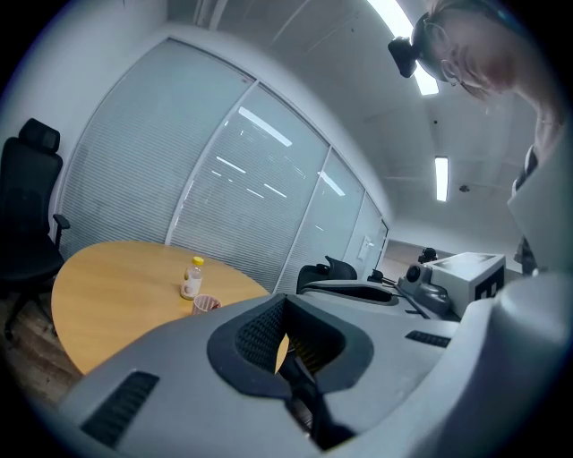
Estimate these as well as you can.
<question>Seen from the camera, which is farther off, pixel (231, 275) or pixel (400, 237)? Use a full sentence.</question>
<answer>From the camera's viewpoint, the farther of pixel (231, 275) and pixel (400, 237) is pixel (400, 237).</answer>
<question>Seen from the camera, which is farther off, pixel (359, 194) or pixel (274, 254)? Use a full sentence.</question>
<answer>From the camera's viewpoint, the farther of pixel (359, 194) and pixel (274, 254) is pixel (359, 194).</answer>
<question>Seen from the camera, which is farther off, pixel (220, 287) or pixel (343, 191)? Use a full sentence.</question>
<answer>From the camera's viewpoint, the farther of pixel (220, 287) and pixel (343, 191) is pixel (343, 191).</answer>
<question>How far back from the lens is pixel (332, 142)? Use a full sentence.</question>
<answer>In camera coordinates, pixel (332, 142) has a depth of 5.1 feet.</answer>
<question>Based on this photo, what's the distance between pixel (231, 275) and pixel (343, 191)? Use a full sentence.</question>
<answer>Pixel (343, 191) lies at a distance from pixel (231, 275) of about 5.8 feet.</answer>
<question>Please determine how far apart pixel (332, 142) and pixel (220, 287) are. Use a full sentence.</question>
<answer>Measured in 3D, the distance from pixel (332, 142) to pixel (220, 287) is 6.4 feet.</answer>
